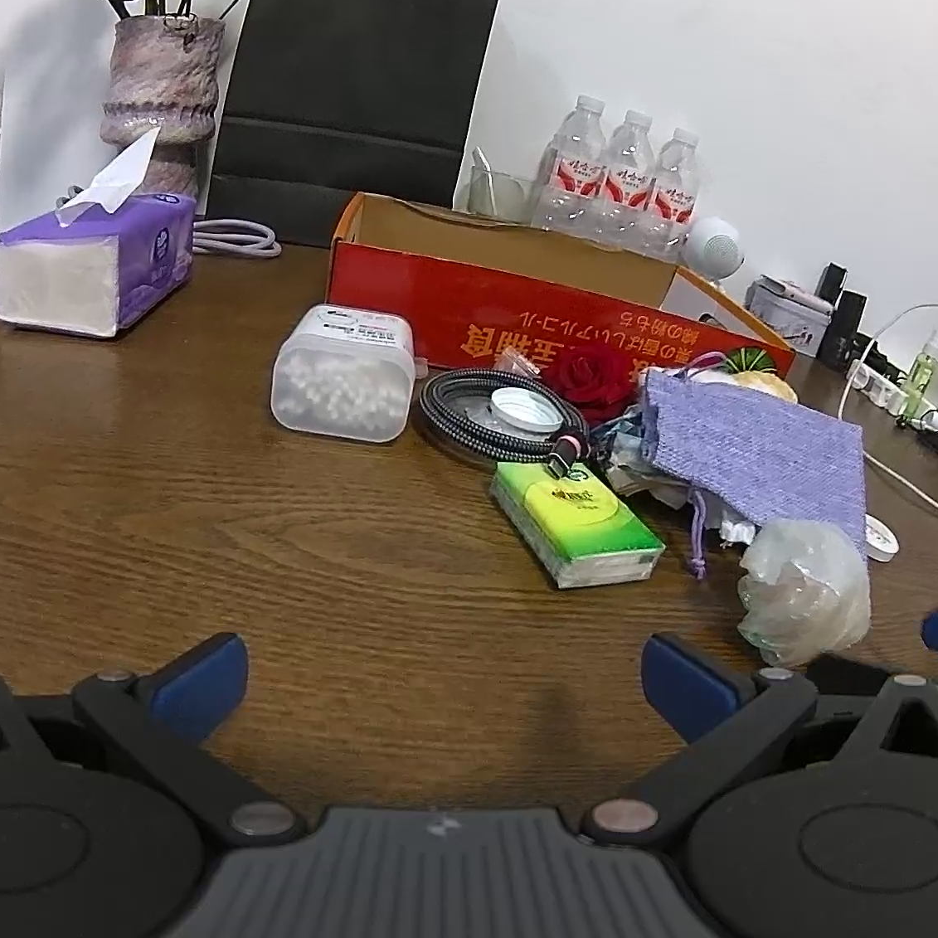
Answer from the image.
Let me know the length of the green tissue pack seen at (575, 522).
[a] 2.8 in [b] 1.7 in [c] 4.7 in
[a]
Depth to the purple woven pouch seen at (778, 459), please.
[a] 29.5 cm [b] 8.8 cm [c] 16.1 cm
[a]
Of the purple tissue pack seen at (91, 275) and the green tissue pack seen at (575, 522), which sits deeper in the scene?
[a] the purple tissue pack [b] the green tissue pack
[a]
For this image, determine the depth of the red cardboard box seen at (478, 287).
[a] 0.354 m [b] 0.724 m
[a]
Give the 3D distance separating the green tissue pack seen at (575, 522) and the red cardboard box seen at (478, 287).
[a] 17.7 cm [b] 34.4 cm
[a]
